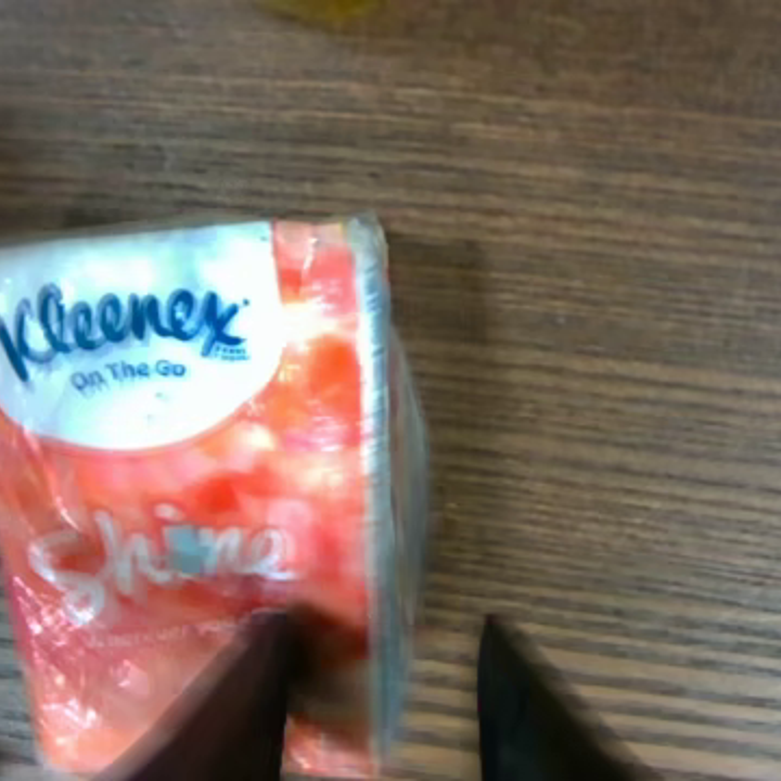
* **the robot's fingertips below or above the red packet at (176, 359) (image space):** below
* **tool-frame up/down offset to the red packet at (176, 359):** up: 41 mm
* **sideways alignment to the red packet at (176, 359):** left: 23 mm
